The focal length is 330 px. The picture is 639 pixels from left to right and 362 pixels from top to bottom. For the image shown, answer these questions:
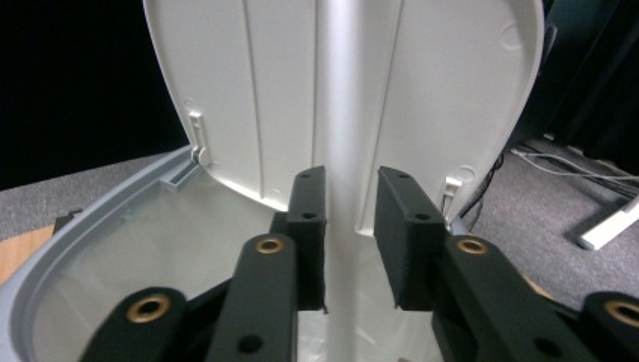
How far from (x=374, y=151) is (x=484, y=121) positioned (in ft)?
0.162

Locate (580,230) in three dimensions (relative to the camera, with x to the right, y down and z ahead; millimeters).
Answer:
(1113, 210, 1380)

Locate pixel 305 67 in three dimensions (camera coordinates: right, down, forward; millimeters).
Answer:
(-6, -51, 146)

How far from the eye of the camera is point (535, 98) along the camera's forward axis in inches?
60.64

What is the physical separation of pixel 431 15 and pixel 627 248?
1.727 metres

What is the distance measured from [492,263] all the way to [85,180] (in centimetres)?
169.6

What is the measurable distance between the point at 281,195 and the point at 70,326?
12.2 centimetres

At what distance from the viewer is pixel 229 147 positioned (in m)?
0.196

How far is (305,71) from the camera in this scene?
14.8cm

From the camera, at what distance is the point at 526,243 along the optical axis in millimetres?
1309

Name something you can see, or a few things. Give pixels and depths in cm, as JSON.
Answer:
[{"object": "lid", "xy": [249, 91], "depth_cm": 16.6}]

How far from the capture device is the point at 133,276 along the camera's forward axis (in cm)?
19.3

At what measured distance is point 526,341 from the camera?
0.048 meters

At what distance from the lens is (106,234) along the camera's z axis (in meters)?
0.168

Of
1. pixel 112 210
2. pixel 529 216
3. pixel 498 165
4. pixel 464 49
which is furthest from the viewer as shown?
pixel 498 165

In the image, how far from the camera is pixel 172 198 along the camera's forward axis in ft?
0.670

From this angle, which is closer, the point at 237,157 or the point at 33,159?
the point at 237,157

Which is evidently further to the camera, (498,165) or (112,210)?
(498,165)
